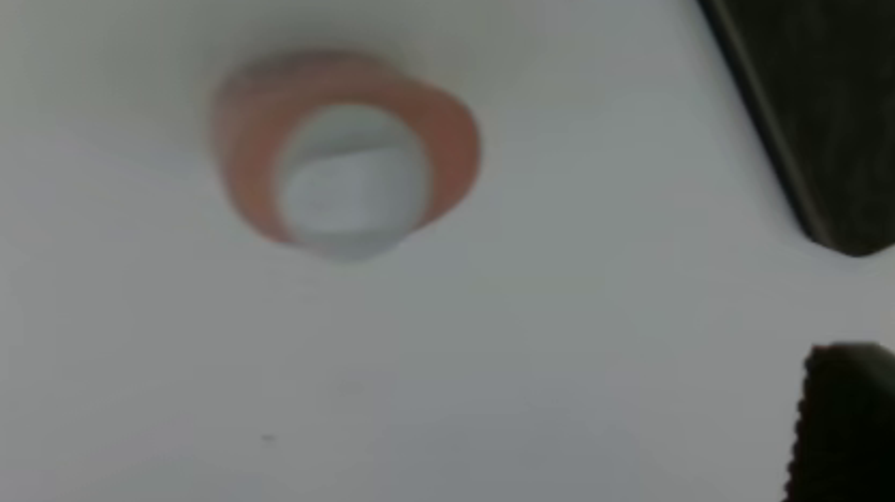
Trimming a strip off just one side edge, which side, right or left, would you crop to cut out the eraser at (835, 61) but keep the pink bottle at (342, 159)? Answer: Right
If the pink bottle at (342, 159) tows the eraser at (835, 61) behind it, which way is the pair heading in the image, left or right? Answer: Left
